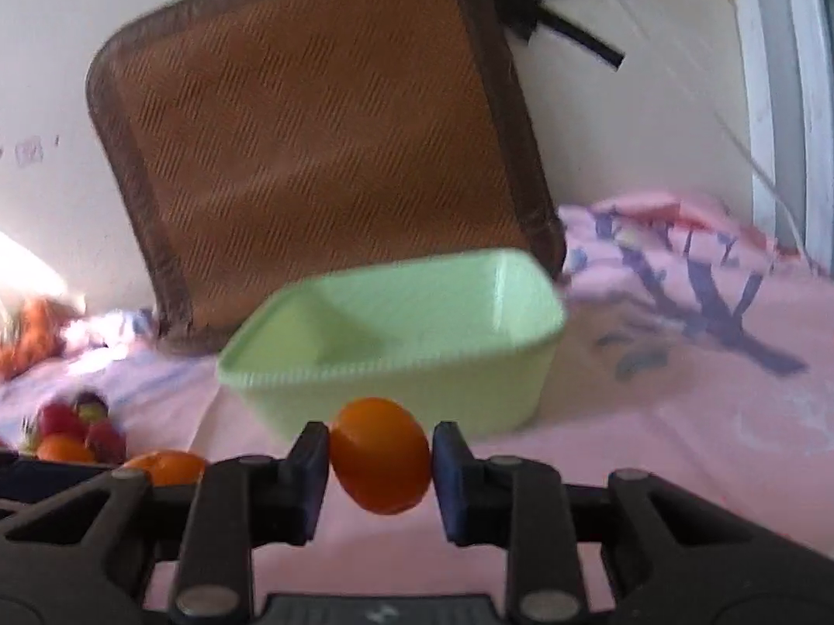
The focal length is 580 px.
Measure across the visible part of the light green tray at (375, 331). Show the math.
Actual size ≈ 15.7 cm
Edge pixels: (219, 379), (561, 333)
Apparent size = √((561 − 219)² + (379 − 333)²) = 345 px
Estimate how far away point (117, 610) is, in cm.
5.2
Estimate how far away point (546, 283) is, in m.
0.31
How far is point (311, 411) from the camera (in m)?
0.26
